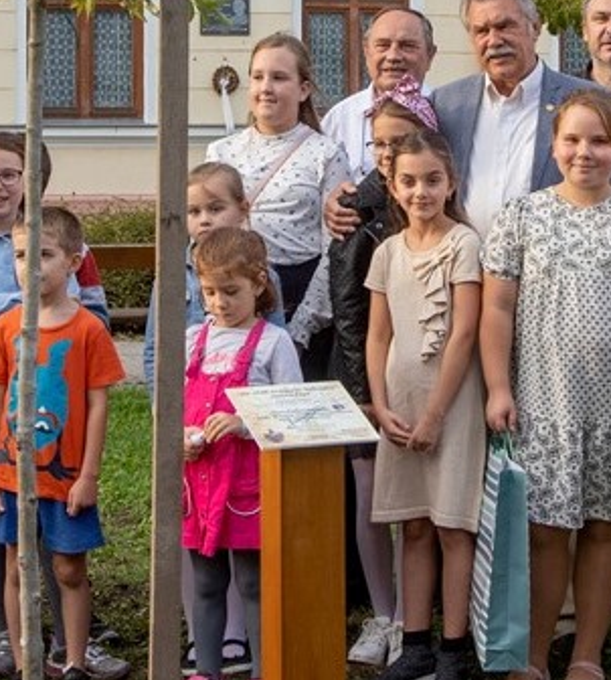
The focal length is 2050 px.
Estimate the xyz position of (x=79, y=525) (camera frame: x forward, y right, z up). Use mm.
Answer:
(6420, -697, -571)

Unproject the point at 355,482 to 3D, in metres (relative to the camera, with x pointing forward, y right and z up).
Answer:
(7.05, 0.17, -0.49)

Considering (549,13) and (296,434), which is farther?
(549,13)

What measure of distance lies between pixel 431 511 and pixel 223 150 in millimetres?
1550

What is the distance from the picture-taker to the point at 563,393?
6269 mm

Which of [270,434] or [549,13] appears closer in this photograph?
[270,434]

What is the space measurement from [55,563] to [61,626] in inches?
17.2

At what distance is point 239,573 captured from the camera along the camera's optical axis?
20.5 ft

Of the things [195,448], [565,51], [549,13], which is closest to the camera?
[195,448]

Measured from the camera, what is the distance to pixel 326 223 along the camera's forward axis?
22.2ft

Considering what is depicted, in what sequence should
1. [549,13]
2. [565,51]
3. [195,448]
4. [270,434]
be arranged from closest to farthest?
[270,434] < [195,448] < [549,13] < [565,51]

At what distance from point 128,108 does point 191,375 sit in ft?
37.8

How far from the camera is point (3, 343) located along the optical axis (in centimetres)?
641

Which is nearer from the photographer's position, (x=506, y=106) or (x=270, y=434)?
(x=270, y=434)

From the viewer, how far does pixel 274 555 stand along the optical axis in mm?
4224

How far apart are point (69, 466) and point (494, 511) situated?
1317mm

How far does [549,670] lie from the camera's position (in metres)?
6.59

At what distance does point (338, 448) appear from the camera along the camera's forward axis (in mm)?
4192

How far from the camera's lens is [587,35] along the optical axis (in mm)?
7013

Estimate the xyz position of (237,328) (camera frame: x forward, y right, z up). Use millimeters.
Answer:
(6344, -208, 35)

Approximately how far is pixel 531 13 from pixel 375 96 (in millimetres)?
713

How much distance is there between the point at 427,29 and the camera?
6926mm

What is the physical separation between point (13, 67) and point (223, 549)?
11.7m
